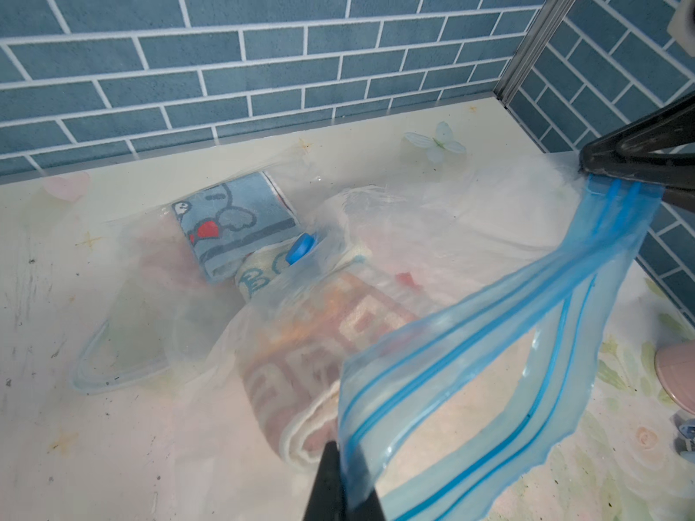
<question>i need the depth for the surface at (x=640, y=144)</question>
<answer>15.2 cm</answer>
<question>I need to know: is the vacuum bag seen at (x=147, y=325) over 20 cm from the camera? (Y/N)</question>
<answer>Y</answer>
<question>What's the camera depth reading for the surface at (x=462, y=56)?</question>
<answer>59.6 cm</answer>
<question>Estimate the camera's range to the surface at (x=117, y=461).</question>
<answer>26.4 cm</answer>
<question>Distance of the surface at (x=637, y=364) from the lens?</question>
<answer>41.8 cm</answer>
<question>Please give distance of the vacuum bag seen at (x=147, y=325) from the surface at (x=319, y=20).</question>
<answer>43.2 cm</answer>
<question>Say which is nearer to the lens: the surface at (x=652, y=90) or the surface at (x=319, y=20).</question>
<answer>The surface at (x=319, y=20)</answer>
